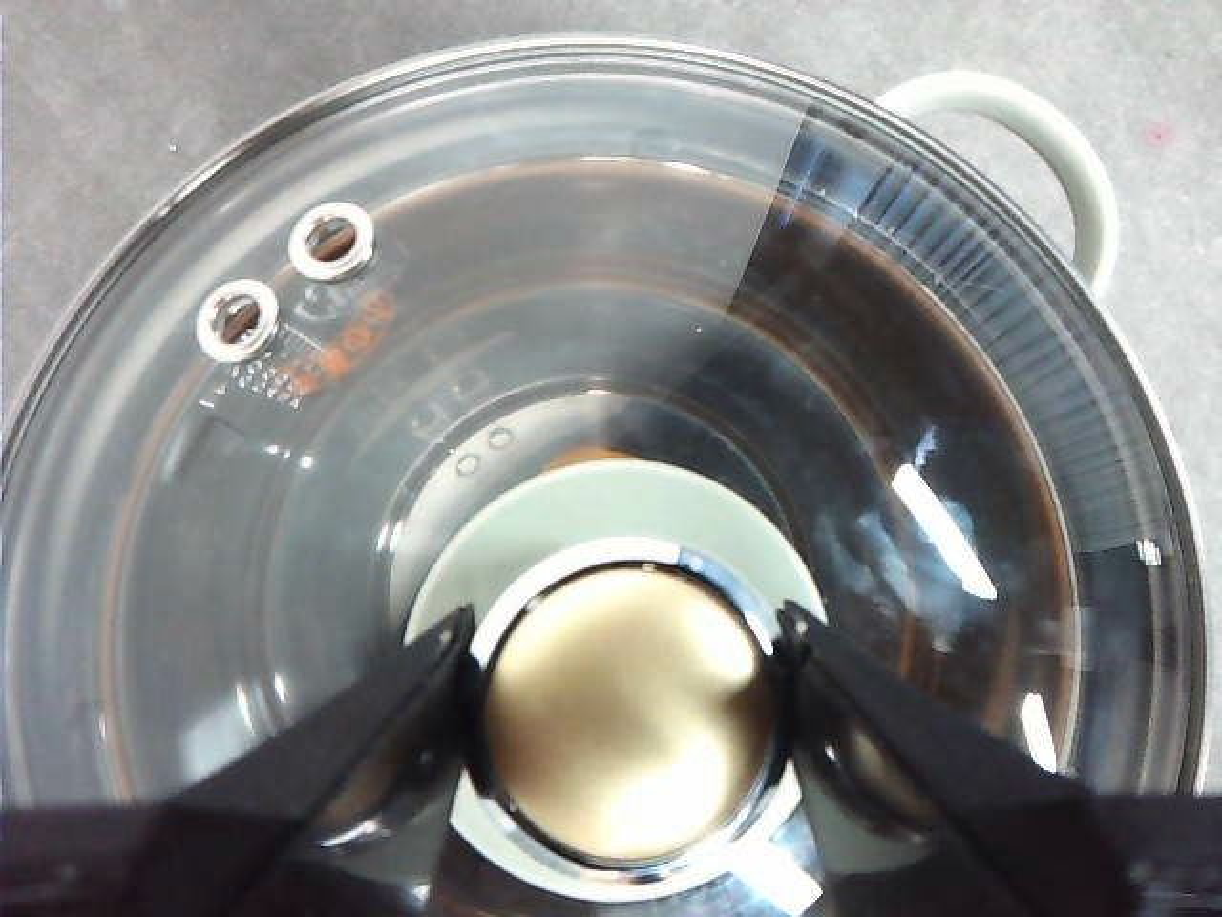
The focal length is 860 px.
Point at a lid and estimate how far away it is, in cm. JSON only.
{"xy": [260, 383], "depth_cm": 18.6}
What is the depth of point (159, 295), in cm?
17.0
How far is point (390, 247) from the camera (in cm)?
18.4
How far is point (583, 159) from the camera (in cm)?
18.4
